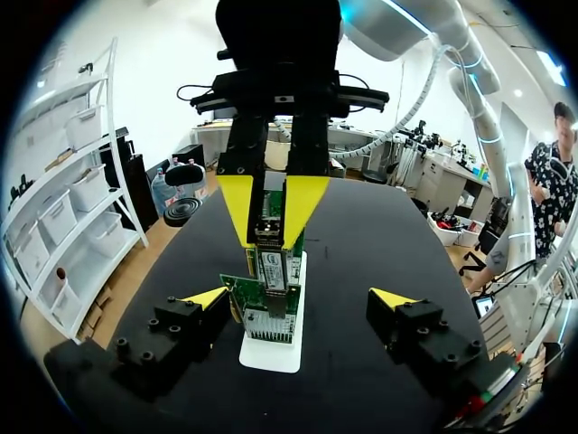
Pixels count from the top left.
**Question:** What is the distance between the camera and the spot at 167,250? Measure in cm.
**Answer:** Looks like 34.0 cm.

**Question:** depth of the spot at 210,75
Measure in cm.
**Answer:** It's roughly 218.7 cm from the lens.

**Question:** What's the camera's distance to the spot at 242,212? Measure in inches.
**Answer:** I'd say 3.8 in.

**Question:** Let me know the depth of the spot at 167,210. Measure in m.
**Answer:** That's 1.124 m.

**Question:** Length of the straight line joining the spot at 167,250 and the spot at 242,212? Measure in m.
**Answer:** About 0.359 m, straight-line.

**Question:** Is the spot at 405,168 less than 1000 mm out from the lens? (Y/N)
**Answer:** N

